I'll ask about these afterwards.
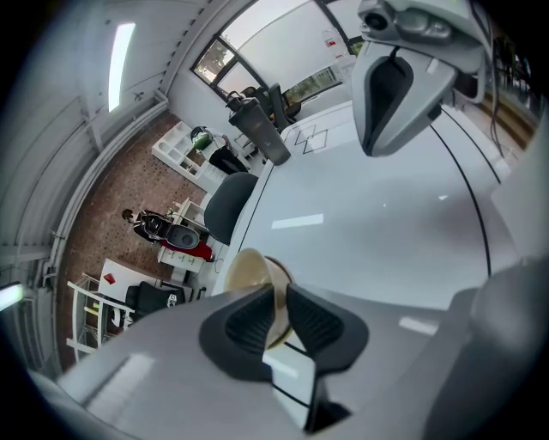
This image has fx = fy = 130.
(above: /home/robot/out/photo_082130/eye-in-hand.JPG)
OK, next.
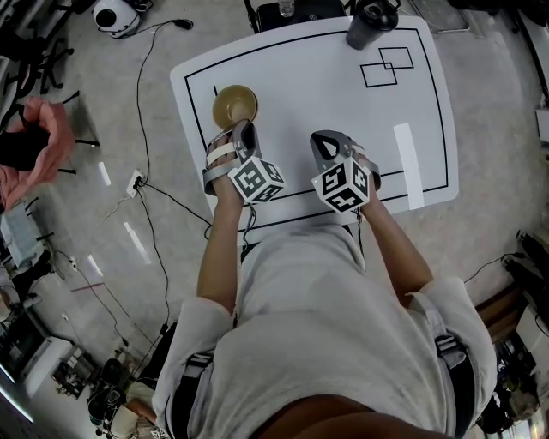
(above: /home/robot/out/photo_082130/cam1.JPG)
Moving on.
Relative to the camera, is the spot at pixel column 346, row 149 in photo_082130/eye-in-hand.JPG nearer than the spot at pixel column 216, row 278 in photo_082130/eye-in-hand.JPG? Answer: yes
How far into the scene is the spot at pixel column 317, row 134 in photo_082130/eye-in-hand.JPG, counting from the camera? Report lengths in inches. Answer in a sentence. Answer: The depth of the spot at pixel column 317, row 134 in photo_082130/eye-in-hand.JPG is 13.5 inches.
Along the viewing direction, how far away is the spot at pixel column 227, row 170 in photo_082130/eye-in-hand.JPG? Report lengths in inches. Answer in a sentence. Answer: The spot at pixel column 227, row 170 in photo_082130/eye-in-hand.JPG has a depth from the camera of 96.8 inches.
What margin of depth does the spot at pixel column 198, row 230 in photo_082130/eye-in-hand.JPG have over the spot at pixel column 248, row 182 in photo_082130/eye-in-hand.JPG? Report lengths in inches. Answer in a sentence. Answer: Along the viewing axis, the spot at pixel column 198, row 230 in photo_082130/eye-in-hand.JPG lies beyond the spot at pixel column 248, row 182 in photo_082130/eye-in-hand.JPG by 71.5 inches.
